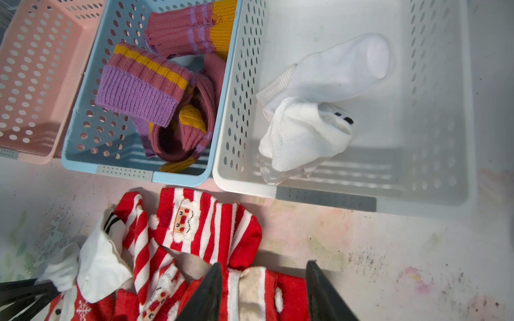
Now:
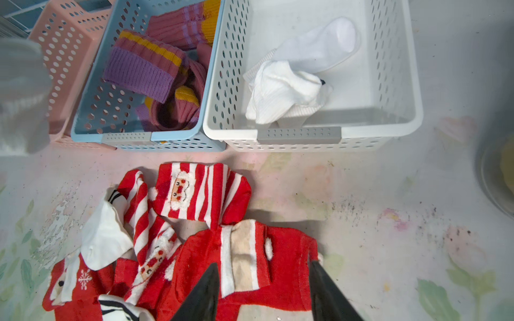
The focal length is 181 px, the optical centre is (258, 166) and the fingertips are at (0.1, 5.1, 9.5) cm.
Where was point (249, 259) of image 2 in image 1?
[258, 311]
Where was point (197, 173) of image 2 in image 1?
[202, 204]
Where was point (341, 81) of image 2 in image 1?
[368, 113]
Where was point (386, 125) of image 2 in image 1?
[429, 202]
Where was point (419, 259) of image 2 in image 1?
out of view
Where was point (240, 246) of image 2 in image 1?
[248, 294]
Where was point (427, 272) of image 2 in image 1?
out of view
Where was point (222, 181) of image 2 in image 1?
[231, 223]
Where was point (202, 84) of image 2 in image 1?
[210, 110]
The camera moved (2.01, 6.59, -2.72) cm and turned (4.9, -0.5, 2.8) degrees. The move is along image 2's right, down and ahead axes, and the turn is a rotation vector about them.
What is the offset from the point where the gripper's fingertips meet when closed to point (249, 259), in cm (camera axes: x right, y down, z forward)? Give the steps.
In image 1: (258, 311)
Lens distortion: small
Corrected for the turn = (258, 311) rotated by (-4.9, 0.5, -2.8) degrees = (268, 338)
Shift in y = 338 - 259 = 79 px
Pixels from centre = 338 - 166 = 172 px
Depth = (focal length × move down - pixels from centre × move ahead) / shift = (181 × 6.59 - 172 × (-2.72)) / 79 = (1192.79 - (-467.84)) / 79 = 1660.63 / 79 = 21.0 cm
Right of the camera ≈ -1.1 cm
Down from the camera ≈ 10.2 cm
Offset = (right, down, depth) - fingertips = (-1.1, 10.2, 21.0) - (0.1, 5.1, 9.5) = (-1.2, 5.1, 11.5) cm
Is that point where the fingertips would close? no
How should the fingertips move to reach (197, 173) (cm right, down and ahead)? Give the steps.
In image 1: (202, 204)
Lens distortion: small
Corrected for the turn = (202, 204) rotated by (-4.9, 0.5, -2.8) degrees = (205, 223)
Shift in y = 223 - 173 = 50 px
Pixels from centre = 223 - 166 = 57 px
Depth = (focal length × move down - pixels from centre × move ahead) / shift = (181 × 6.59 - 57 × (-2.72)) / 50 = (1192.79 - (-155.04)) / 50 = 1347.83 / 50 = 27.0 cm
Right of the camera = (x - centre x) × depth / focal length = (197 - 258) × 27.0 / 181 = -9.1 cm
Down from the camera = (y - centre y) × depth / focal length = (173 - 166) × 27.0 / 181 = 1.0 cm
Offset = (right, down, depth) - fingertips = (-9.1, 1.0, 27.0) - (0.1, 5.1, 9.5) = (-9.2, -4.1, 17.5) cm
Is that point where the fingertips would close? no
